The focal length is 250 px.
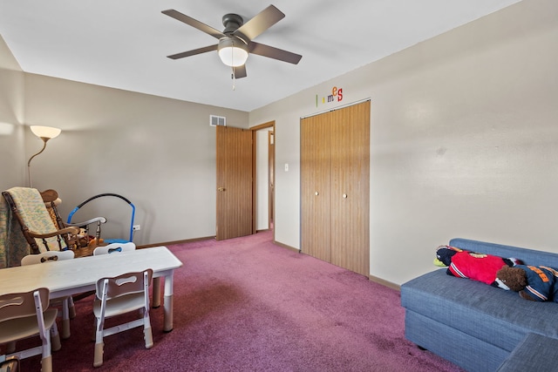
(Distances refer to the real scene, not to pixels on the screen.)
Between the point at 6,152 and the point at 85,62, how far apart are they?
4.40 ft

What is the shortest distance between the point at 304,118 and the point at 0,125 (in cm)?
359

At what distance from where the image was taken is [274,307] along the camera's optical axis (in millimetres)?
2436

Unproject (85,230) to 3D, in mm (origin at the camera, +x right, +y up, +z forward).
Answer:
(-2659, -609, 3422)

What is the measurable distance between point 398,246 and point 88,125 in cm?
465

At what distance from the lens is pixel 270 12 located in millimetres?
1712

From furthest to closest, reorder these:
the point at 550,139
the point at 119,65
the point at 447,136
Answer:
the point at 119,65 > the point at 447,136 > the point at 550,139

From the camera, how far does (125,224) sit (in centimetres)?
412

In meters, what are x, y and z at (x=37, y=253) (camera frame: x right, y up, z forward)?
(-2.30, -0.64, 2.39)

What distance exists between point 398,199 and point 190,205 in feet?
11.9

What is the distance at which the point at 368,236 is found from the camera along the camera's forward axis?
313 cm

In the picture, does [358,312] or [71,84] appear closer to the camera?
[358,312]

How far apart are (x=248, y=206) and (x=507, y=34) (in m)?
4.50

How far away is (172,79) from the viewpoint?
11.9 feet

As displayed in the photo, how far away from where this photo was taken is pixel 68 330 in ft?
6.41

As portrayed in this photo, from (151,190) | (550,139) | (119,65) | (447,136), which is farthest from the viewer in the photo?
(151,190)

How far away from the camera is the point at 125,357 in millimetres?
1750

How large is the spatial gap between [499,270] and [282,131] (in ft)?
11.5

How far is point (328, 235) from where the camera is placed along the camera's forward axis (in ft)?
12.2

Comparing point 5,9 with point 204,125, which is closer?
point 5,9

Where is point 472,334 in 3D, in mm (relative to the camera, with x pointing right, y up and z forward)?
(1175, -902, 1519)

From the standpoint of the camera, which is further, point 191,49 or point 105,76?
point 105,76

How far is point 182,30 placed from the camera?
240 cm
